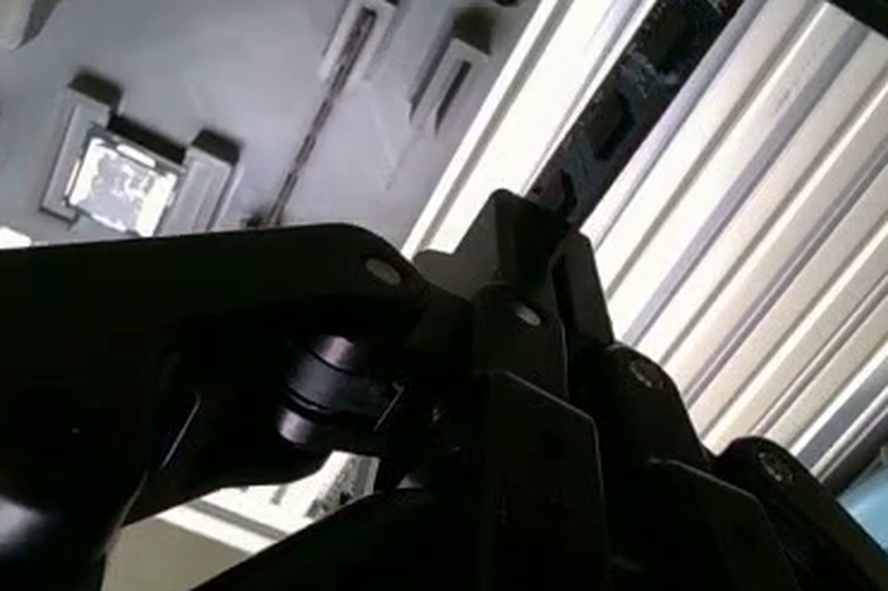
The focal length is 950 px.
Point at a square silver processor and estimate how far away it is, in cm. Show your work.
Location: (123, 187)
Opposite edges: (76, 164), (166, 208)
Apparent span = sqrt((166 - 76)**2 + (208 - 164)**2) = 100 px
Actual span ~ 3.5 cm
Distance = focal length * actual span / apparent span = 950 * 3.5 / 100 = 33.2 cm
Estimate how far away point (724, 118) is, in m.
0.358
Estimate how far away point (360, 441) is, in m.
0.108
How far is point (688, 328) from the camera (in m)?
0.405
